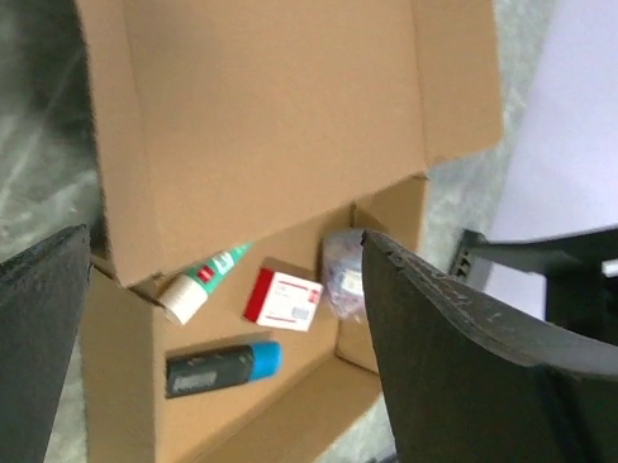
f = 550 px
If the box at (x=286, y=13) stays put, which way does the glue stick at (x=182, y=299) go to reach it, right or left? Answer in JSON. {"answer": "right"}
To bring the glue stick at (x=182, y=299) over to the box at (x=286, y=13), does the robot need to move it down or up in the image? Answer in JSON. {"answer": "up"}
